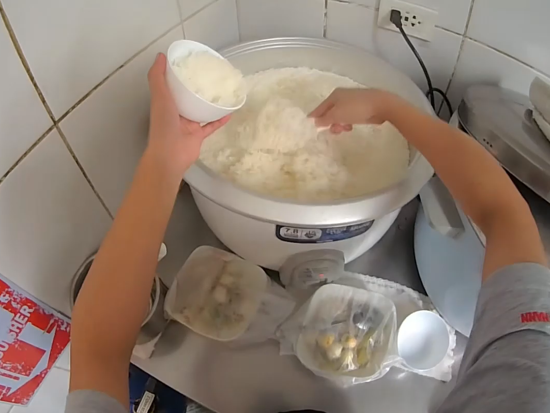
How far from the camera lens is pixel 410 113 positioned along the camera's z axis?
13.68 inches

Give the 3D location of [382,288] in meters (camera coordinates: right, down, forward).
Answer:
(0.212, 0.160, 0.582)

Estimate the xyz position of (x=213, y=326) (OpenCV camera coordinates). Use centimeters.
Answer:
(-9.3, 19.5, 48.3)

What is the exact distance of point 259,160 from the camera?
1.503 feet

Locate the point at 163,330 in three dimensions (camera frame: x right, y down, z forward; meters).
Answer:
(-0.194, 0.231, 0.523)

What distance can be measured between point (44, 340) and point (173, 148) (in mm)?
433

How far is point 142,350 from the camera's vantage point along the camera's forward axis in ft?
1.627

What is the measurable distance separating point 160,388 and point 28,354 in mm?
284

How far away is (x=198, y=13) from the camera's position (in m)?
0.513

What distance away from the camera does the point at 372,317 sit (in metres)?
0.497

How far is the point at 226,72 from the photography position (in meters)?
0.356

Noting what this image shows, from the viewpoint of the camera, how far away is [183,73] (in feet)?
1.057

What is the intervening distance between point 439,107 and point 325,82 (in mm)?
295

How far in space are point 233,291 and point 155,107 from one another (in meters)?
0.338

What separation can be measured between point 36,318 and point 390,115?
0.607 meters

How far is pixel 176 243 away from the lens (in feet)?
2.378

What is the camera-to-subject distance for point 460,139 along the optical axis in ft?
0.956
